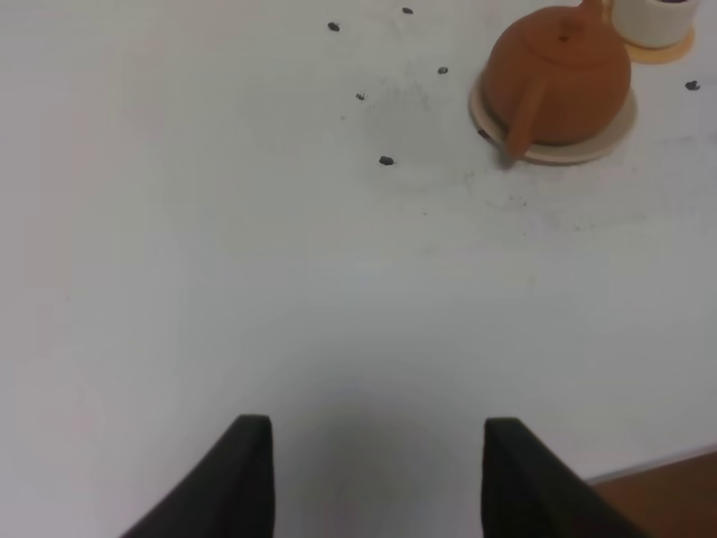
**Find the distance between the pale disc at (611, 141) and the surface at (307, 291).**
Just about 21.0 centimetres.

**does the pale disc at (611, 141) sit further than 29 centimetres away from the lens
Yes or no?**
yes

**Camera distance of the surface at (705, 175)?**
41.4 centimetres.

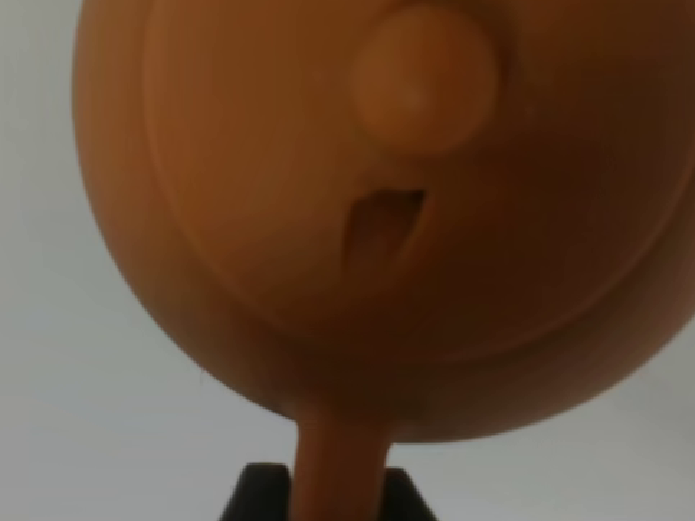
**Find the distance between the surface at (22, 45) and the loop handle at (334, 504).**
Just about 31.8 centimetres.

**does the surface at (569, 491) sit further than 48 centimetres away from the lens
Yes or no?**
no

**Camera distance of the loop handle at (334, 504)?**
9.4 centimetres.

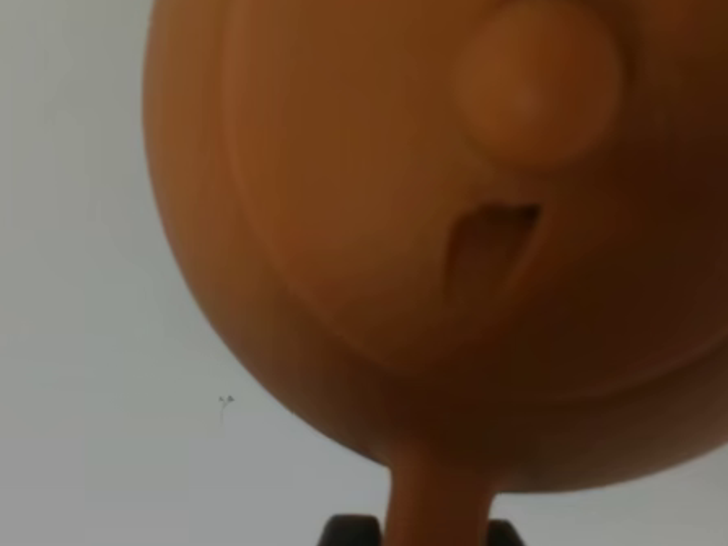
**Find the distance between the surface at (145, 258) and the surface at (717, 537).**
Just about 23.9 centimetres.

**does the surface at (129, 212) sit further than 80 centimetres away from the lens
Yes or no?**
no

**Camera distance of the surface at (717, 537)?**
36.7 centimetres.

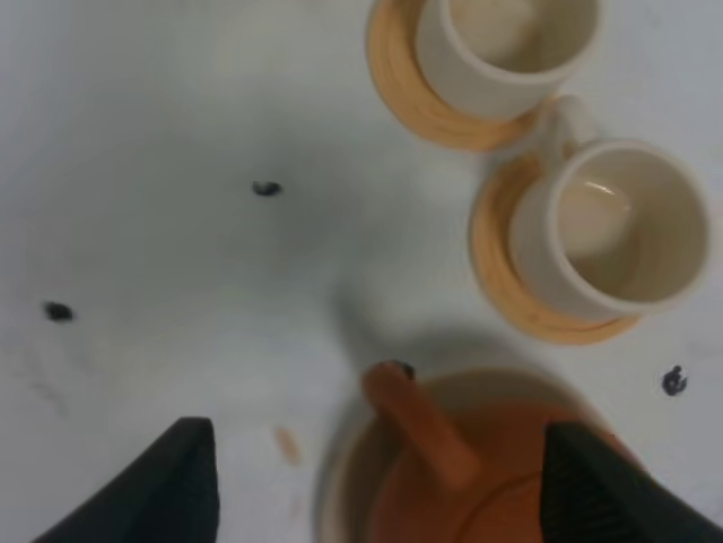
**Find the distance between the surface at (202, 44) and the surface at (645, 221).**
Just about 19.7 centimetres.

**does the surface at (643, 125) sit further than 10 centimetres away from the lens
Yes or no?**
yes

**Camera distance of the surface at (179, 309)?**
27.0 centimetres.

